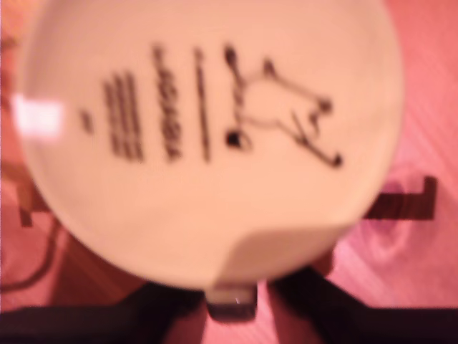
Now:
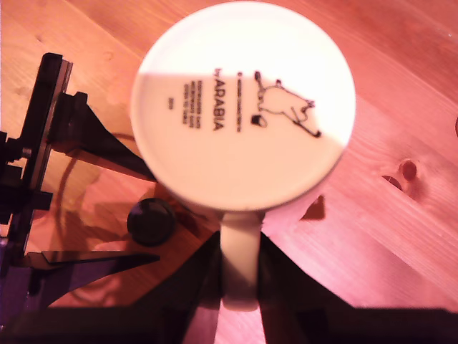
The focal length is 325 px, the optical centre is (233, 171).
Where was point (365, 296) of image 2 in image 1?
out of view
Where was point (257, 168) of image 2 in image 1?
moved
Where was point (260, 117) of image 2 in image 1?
moved
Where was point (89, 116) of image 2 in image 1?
moved
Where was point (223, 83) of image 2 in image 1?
moved
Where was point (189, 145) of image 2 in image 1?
moved
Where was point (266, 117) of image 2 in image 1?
moved
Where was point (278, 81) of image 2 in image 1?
moved
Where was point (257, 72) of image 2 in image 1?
moved
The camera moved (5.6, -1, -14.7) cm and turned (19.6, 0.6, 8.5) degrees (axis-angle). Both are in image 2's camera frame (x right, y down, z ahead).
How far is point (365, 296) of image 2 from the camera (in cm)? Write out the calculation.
Same point in image 1: out of view, so can't triangulate
Depth ≈ 26.5 cm
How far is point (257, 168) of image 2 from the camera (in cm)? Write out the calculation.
Same point in image 1: it moved, so can't triangulate
Depth ≈ 8.8 cm
